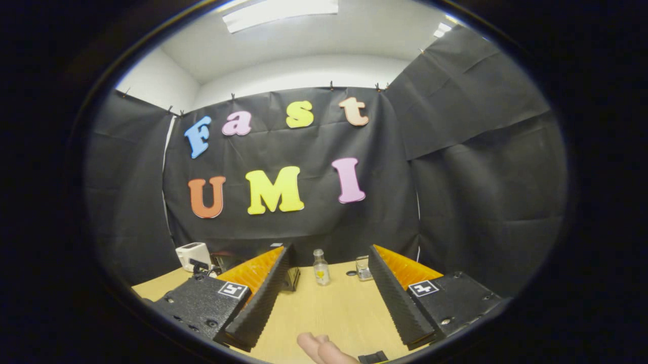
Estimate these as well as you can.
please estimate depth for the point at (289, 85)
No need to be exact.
112 centimetres.

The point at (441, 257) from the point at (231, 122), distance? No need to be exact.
169 centimetres.

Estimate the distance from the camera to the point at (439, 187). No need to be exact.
70 centimetres.

